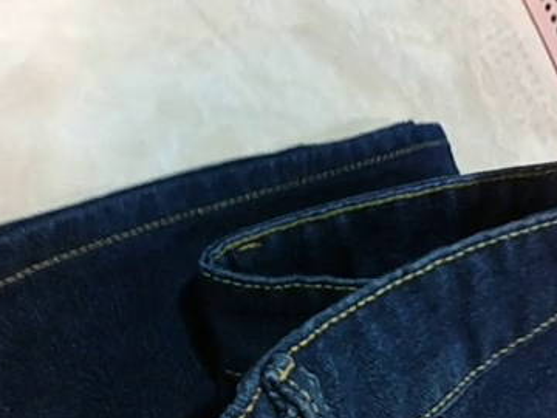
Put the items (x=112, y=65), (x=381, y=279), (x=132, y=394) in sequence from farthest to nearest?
(x=112, y=65) > (x=132, y=394) > (x=381, y=279)

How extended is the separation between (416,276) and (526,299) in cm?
4.4

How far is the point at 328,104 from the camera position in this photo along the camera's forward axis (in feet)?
0.901

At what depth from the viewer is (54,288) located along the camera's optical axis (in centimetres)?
16.7

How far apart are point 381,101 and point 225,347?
0.180m

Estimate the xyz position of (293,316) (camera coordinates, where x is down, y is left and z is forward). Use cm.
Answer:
(3.5, -0.5, 16.8)

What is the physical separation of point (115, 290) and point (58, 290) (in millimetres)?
20

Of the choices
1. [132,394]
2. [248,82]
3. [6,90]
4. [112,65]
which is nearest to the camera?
[132,394]

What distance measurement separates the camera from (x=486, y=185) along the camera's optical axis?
0.571 ft

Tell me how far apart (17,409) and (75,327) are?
0.034m

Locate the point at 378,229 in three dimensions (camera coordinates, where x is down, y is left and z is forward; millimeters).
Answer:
(7, -36, 188)

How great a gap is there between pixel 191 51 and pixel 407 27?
0.562 ft

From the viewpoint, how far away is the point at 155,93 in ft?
0.748

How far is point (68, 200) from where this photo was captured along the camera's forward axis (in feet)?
0.625

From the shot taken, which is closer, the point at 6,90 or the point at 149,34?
the point at 6,90

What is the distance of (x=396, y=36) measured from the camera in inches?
13.12

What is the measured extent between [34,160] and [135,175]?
0.041 meters

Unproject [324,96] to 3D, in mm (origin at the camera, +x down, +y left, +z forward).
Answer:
(-60, -24, 276)

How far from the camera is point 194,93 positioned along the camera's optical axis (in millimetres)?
238

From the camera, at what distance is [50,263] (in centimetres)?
17.0

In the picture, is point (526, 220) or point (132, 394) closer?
point (526, 220)

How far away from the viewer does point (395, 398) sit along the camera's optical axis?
0.133 metres

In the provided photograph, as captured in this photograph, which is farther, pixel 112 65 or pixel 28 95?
pixel 112 65
